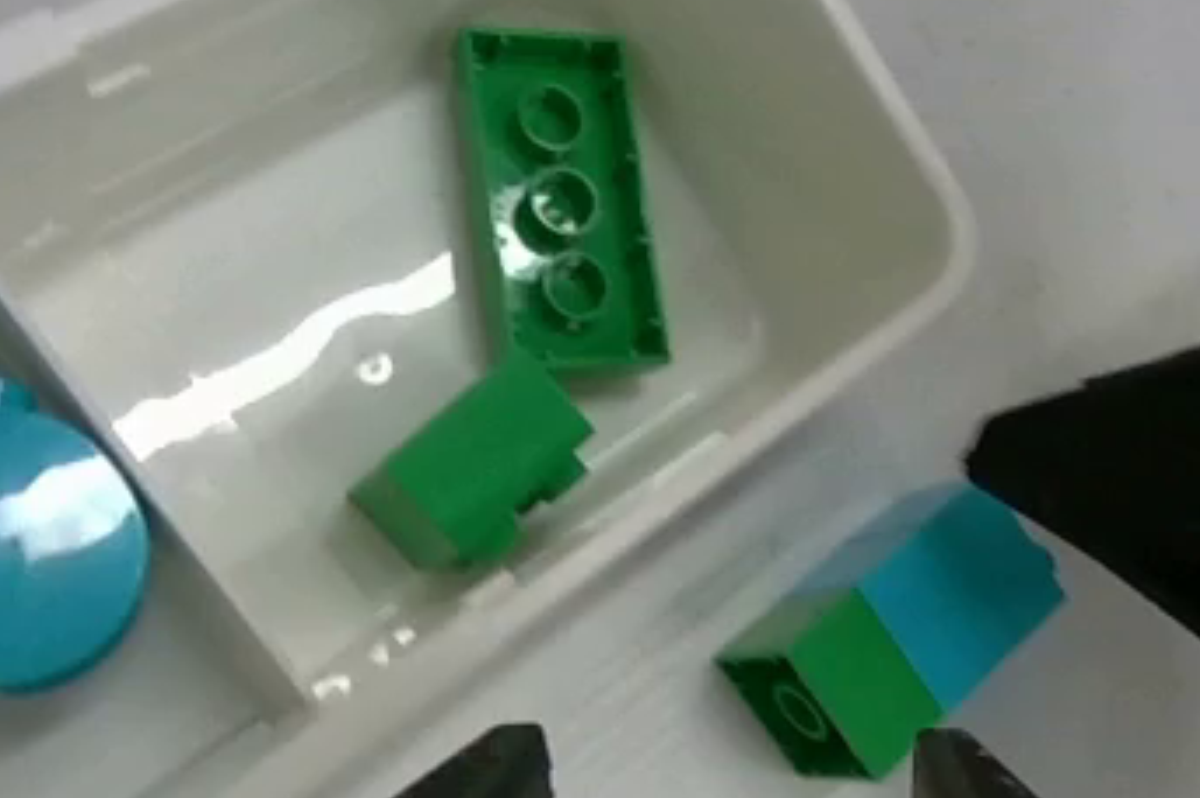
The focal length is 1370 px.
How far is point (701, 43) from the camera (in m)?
0.250
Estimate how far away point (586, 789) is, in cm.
25.8
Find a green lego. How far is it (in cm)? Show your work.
Location: (551, 131)
Opposite edges: (532, 34), (582, 369)
Apparent size = √((582 − 532)² + (369 − 34)²) = 339 px
Physical size ≈ 6.3 cm
Distance from the camera = focal length × physical size / apparent size = 1370 × 6.3 / 339 = 25.5 cm
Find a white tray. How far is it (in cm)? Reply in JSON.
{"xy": [159, 201], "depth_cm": 22.6}
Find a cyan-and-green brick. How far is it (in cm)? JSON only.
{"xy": [890, 631], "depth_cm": 25.5}
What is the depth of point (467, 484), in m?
0.218
